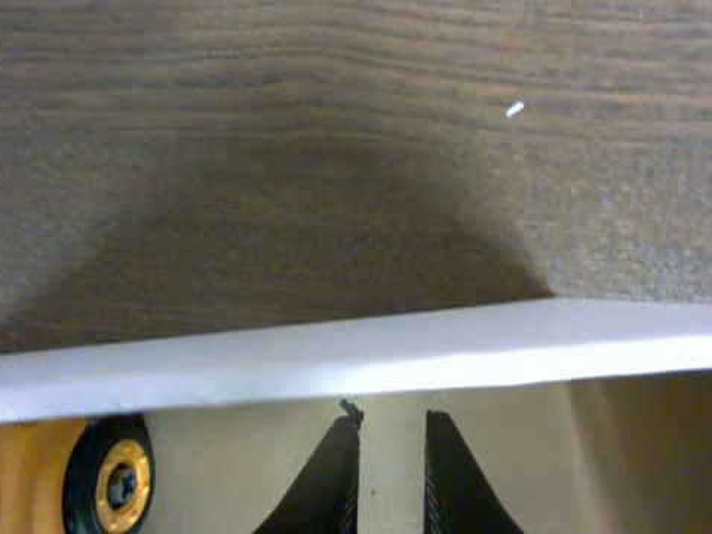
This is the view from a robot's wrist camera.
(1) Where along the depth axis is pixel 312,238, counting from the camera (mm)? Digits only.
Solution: 142
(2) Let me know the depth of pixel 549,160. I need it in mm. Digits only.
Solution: 135
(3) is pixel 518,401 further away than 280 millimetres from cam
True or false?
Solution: false
